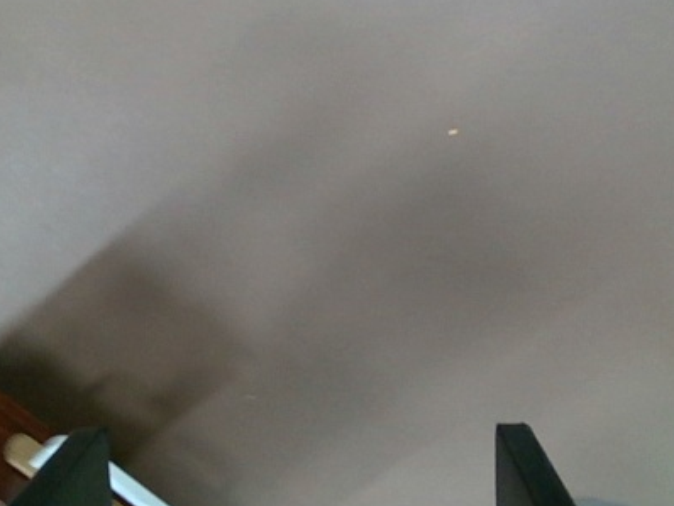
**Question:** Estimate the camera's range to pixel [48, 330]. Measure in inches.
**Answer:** 24.2 inches

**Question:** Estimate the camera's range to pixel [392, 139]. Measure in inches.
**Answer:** 20.8 inches

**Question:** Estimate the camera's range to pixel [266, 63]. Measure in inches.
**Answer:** 19.9 inches

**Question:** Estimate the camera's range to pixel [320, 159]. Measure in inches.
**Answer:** 21.2 inches

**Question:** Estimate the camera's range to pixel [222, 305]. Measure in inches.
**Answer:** 23.6 inches

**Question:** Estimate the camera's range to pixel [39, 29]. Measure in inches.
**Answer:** 19.5 inches

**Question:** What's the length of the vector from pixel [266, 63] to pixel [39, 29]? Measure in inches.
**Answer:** 7.0 inches

